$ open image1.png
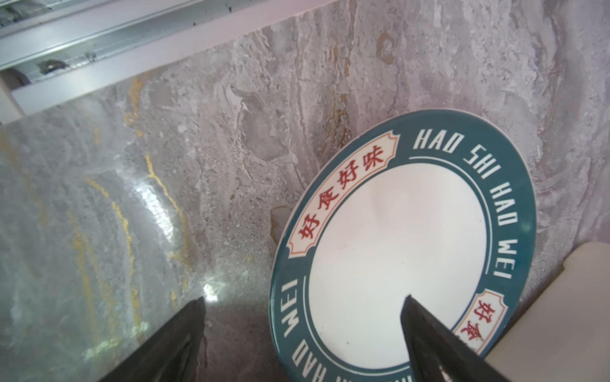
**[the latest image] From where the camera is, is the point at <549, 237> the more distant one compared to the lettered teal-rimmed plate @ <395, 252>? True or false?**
true

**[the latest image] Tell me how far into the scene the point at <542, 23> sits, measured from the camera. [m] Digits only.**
0.138

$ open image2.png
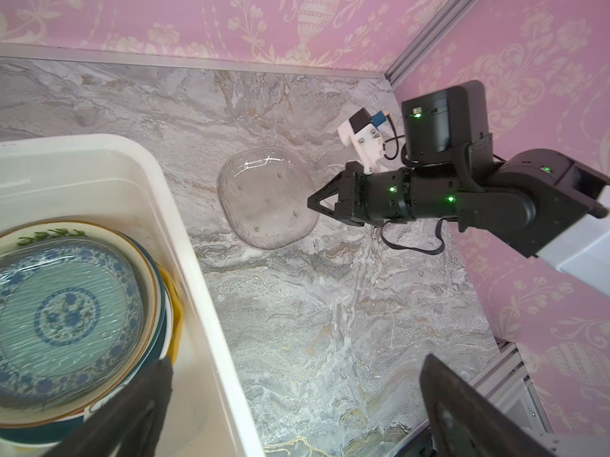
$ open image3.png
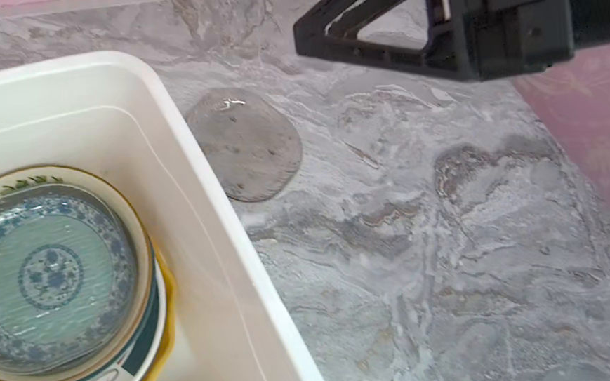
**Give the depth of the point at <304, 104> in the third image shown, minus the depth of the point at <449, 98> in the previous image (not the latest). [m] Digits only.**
0.424

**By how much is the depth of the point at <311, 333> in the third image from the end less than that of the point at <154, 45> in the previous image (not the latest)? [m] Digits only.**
0.323

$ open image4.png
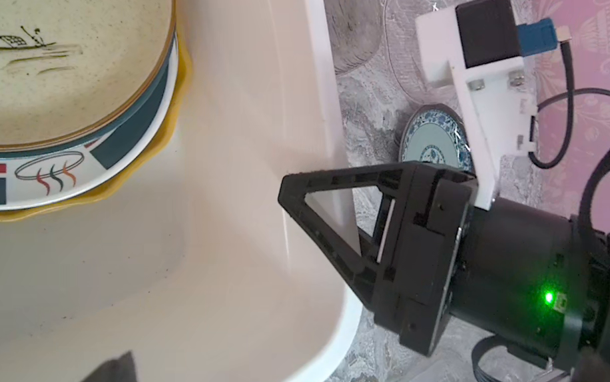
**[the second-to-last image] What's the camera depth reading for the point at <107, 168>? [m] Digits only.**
0.448

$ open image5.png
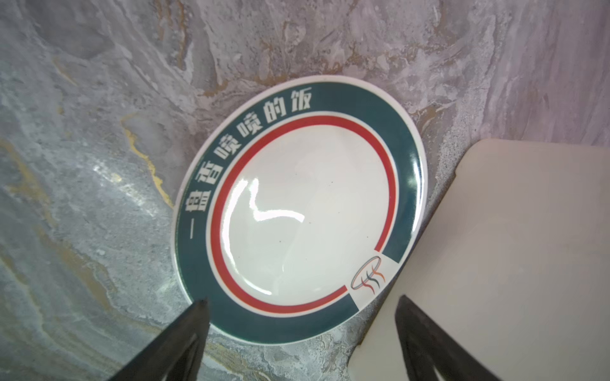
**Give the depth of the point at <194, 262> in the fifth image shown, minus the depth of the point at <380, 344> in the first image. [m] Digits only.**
-0.023

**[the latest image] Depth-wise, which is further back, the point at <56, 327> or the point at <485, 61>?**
point at <485, 61>

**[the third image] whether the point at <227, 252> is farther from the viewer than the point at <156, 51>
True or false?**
false

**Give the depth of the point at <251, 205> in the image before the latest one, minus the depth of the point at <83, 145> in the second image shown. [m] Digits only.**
0.102

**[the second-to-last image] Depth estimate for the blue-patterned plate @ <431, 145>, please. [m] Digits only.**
0.558

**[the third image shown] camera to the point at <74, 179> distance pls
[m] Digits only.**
0.399

